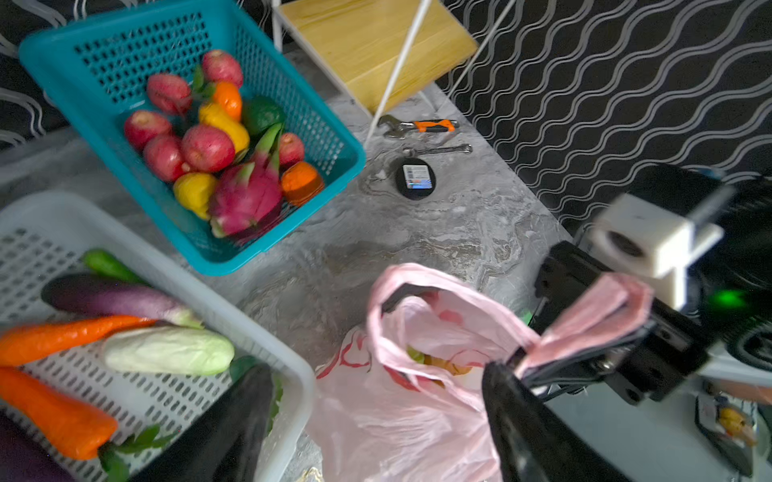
Before grasping the orange-red vegetable at (73,424), what lateral and vertical alignment move is needed?
30.5 centimetres left / 20.3 centimetres down
What is the forward (approach-axis) distance from the jaw tips to the orange-red vegetable at (73,424)?
Roughly 10.1 centimetres
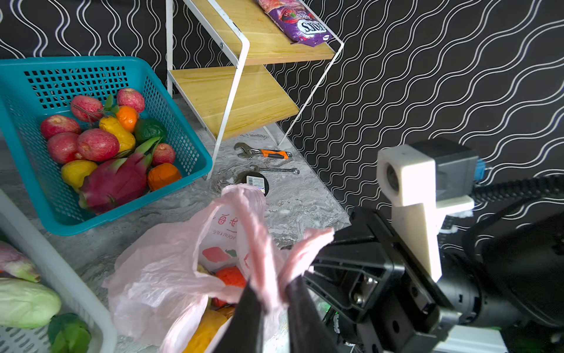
What is the forward (approach-axis) distance from the jaw tips to the round orange vegetable at (165,174)?
Roughly 30.7 centimetres
